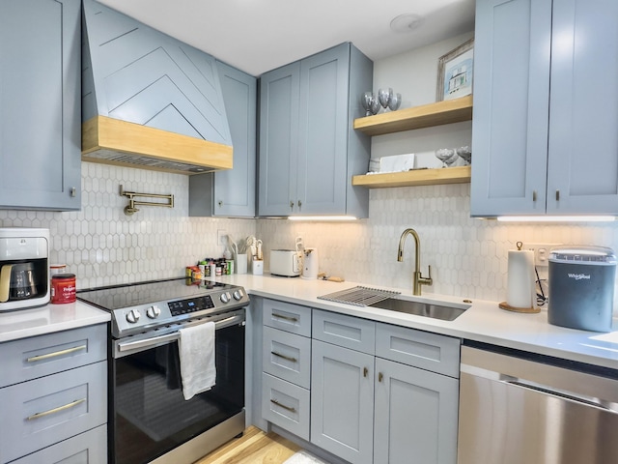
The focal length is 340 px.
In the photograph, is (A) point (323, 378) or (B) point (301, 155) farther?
(B) point (301, 155)

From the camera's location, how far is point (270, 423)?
7.34 ft

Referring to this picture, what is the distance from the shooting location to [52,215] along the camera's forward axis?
1962 mm

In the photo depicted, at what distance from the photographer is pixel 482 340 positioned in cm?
138

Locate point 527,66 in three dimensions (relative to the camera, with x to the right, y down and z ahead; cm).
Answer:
(101, -76, 158)

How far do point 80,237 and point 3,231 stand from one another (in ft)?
1.72

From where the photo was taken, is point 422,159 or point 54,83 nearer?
point 54,83

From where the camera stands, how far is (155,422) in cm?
173

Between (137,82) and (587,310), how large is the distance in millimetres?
2406

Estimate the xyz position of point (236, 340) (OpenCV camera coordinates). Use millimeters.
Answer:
(-456, 680, 2143)

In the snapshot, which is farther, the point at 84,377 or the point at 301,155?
the point at 301,155

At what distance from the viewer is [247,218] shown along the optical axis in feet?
10.2

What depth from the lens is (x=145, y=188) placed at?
238cm

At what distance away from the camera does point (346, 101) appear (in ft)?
7.23

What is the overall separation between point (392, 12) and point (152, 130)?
1.44 meters

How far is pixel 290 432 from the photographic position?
2.13m

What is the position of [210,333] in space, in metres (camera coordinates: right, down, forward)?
(-0.55, 0.56, 1.91)

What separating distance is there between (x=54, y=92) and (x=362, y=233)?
196cm

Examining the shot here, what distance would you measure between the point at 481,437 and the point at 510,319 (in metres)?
0.53

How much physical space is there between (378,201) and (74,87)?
6.17 ft

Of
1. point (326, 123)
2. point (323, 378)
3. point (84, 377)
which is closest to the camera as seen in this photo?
point (84, 377)

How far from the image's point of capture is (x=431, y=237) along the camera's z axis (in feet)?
7.14

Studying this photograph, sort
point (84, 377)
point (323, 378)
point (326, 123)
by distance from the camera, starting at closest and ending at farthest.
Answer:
point (84, 377)
point (323, 378)
point (326, 123)
